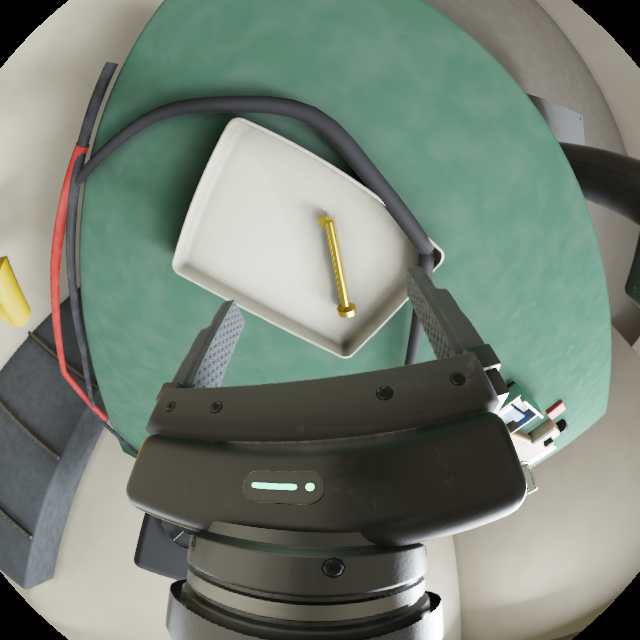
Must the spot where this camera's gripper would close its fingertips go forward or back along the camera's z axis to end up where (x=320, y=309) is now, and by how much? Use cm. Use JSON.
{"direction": "forward", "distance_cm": 11.3}

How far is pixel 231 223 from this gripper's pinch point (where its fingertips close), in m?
0.127

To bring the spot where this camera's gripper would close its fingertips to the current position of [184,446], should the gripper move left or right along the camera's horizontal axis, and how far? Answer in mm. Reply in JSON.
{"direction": "left", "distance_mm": 39}

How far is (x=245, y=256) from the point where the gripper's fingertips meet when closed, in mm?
117

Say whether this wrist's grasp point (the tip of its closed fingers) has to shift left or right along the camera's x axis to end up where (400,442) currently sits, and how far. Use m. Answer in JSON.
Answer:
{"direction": "right", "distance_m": 0.018}

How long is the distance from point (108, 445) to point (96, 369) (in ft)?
3.287

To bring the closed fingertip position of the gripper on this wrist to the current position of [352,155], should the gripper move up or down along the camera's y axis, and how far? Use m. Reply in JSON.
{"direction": "up", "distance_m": 0.108}

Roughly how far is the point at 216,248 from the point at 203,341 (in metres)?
0.139

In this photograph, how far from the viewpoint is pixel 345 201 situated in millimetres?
198

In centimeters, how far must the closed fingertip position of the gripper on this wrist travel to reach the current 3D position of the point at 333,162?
12.3

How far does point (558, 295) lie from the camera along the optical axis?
0.792ft

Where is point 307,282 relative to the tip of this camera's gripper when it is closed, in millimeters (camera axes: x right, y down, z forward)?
(-12, -23, 94)

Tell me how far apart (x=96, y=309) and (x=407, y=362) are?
0.472m

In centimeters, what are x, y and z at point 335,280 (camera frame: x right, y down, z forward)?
(1.6, -4.0, 24.5)

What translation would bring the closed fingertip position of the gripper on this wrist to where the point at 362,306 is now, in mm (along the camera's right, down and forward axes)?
(46, 0, 109)

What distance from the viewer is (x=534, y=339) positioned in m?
0.293

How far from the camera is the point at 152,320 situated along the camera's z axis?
0.289 m

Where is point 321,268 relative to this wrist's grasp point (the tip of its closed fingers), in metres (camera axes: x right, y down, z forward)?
(0.002, -0.036, 0.084)

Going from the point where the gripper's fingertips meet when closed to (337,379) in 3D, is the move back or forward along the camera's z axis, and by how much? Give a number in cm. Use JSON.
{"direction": "back", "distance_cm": 8.5}

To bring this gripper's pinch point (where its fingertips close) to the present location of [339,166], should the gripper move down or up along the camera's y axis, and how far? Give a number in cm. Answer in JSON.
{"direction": "up", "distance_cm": 11.7}
